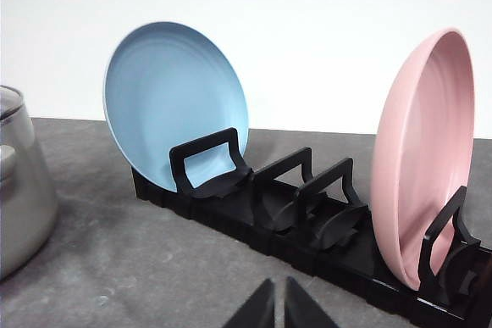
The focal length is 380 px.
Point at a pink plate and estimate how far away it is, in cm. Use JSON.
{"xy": [424, 138], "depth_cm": 35.0}
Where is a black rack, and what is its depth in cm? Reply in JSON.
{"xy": [323, 234], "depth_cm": 36.0}
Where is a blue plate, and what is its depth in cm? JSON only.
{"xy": [174, 91], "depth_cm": 46.6}
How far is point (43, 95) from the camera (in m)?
0.769
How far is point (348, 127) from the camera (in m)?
0.708
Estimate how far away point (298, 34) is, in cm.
64.8
